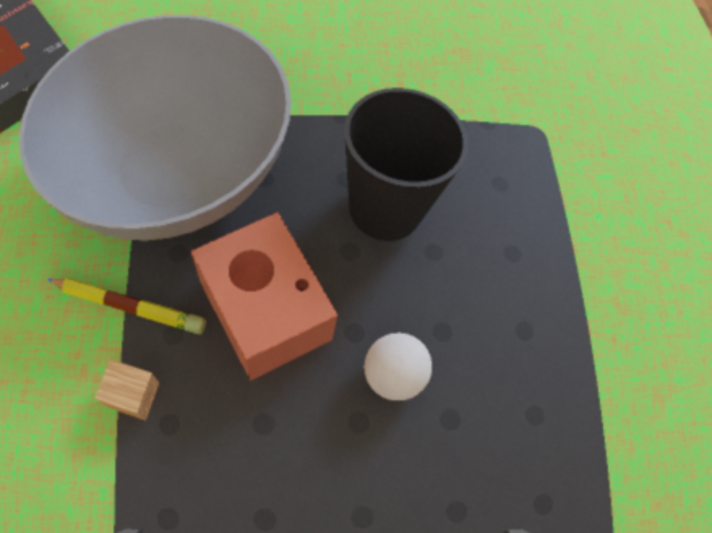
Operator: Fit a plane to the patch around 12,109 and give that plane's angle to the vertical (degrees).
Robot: 0 deg
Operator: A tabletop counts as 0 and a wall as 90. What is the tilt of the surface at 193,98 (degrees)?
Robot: 40 deg
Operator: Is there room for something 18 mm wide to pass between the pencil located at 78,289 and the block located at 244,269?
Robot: no
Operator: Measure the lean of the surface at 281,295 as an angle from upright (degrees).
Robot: 90 deg
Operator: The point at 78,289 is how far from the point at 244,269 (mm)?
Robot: 111 mm
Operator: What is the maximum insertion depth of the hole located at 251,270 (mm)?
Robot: 21 mm
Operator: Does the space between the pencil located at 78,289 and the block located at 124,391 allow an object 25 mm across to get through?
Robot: yes
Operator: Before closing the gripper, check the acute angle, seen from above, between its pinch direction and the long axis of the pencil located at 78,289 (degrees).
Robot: 16 deg
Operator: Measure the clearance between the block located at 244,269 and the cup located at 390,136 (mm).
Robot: 48 mm
